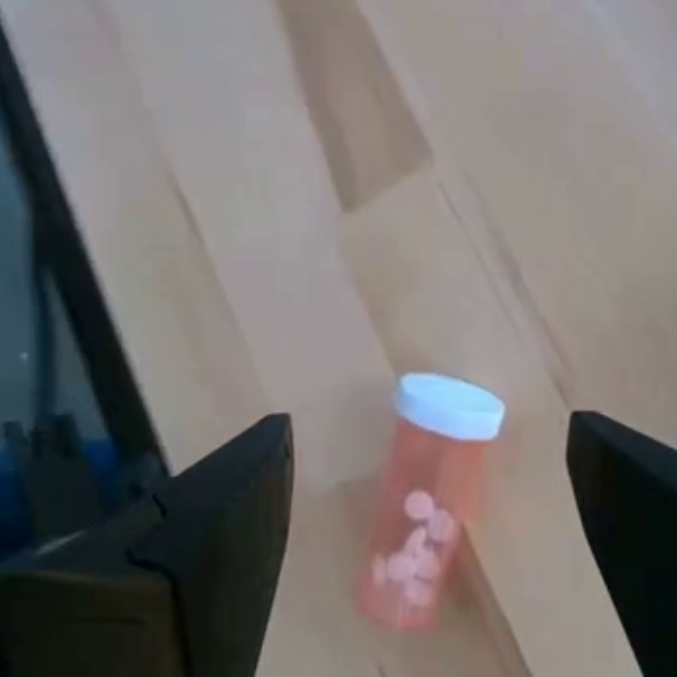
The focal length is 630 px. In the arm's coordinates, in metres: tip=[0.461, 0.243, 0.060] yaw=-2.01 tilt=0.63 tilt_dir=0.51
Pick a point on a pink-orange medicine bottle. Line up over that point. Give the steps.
Pink-orange medicine bottle: pixel (452, 415)
Spot straight below the gripper: (534, 403)
Error right in the image ≈ -0.012 m
Error up in the image ≈ -0.001 m
Image right, in the arm's axes = (cos(yaw), sin(yaw)) = (cos(-2.01), sin(-2.01)) = (-0.425, -0.905)
Image up, in the arm's axes = (-sin(yaw), cos(yaw)) = (0.905, -0.425)
Move = error right × image right + error up × image up = -0.012 × (-0.425, -0.905) + (-0.001) × (0.905, -0.425) = (0.004, 0.011) m
New position = tip + move = (0.461, 0.243) + (0.004, 0.011) = (0.465, 0.254) m
Length of the move = √(0.004² + 0.011²) = 0.012 m
Lined up before the move (within 0.02 m)? 0.012 < 0.02, so yes
